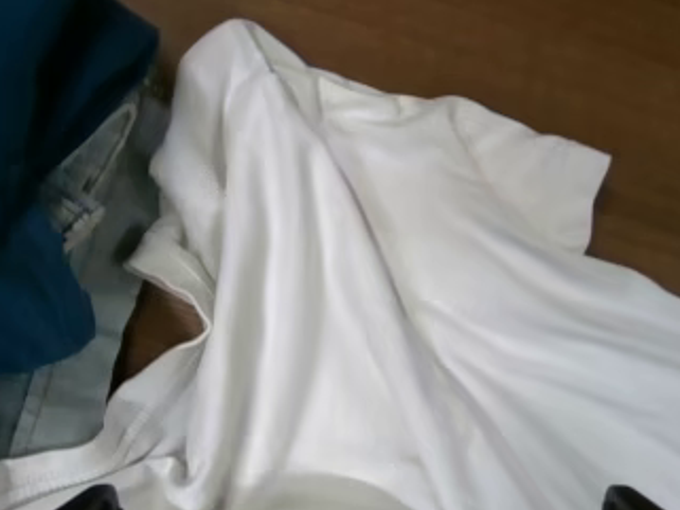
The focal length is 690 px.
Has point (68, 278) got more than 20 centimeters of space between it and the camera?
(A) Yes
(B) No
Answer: A
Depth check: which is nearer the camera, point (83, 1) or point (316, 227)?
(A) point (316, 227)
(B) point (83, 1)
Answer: B
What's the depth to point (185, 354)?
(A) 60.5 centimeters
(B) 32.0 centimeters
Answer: B
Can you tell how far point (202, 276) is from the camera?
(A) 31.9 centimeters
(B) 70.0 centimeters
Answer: A
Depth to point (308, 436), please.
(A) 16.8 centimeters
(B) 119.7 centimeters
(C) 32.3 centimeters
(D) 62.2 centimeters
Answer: C
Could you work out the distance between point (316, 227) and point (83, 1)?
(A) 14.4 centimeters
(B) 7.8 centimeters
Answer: A
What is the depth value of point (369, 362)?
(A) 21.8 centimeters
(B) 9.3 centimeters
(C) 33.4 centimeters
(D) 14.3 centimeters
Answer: C
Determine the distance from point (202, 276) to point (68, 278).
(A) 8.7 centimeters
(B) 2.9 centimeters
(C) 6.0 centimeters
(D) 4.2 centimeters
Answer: A
